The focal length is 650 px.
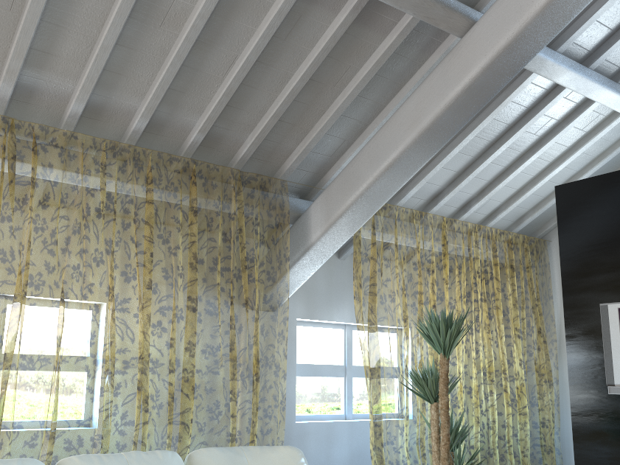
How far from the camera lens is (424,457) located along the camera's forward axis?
1547cm

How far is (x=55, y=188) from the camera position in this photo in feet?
31.2

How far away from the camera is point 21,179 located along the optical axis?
31.1 ft

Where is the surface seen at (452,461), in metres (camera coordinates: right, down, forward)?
(0.94, 1.52, 4.35)

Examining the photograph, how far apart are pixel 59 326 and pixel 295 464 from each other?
16423mm

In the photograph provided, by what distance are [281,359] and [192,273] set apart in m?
4.89

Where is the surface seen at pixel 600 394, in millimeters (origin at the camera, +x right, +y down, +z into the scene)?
(2088, 1168, 4783)

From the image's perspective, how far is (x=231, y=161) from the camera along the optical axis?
4931 mm

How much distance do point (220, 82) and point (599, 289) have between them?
3.13 meters

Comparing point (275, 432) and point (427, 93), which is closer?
point (427, 93)

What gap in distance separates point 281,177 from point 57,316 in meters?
5.51

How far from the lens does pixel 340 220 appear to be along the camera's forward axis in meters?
4.95

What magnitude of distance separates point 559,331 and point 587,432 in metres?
2.23

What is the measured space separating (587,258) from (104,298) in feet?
22.2

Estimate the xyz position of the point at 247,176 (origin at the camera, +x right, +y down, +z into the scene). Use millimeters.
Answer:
(-1026, -916, 10670)

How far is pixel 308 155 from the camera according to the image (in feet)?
16.9

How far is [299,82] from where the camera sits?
440 centimetres

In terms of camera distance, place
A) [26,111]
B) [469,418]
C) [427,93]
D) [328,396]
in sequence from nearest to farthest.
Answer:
[26,111] → [427,93] → [328,396] → [469,418]

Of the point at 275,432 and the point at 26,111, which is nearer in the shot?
the point at 26,111

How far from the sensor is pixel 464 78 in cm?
410

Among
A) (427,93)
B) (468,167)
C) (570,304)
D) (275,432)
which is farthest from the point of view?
(275,432)

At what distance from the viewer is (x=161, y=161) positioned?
1009 centimetres

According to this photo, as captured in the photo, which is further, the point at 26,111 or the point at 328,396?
the point at 328,396
